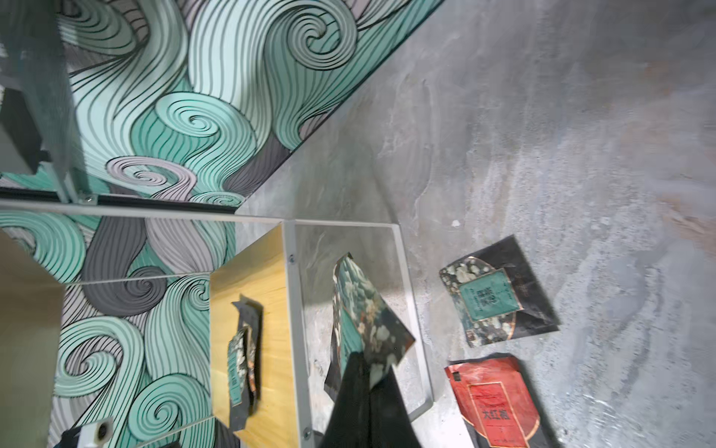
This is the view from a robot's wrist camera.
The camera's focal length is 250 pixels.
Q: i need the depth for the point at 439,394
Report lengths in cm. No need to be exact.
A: 28cm
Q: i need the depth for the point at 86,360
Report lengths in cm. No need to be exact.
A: 61cm
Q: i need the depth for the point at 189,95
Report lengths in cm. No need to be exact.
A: 44cm
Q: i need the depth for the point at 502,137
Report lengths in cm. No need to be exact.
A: 24cm
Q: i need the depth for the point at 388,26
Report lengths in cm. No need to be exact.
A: 35cm
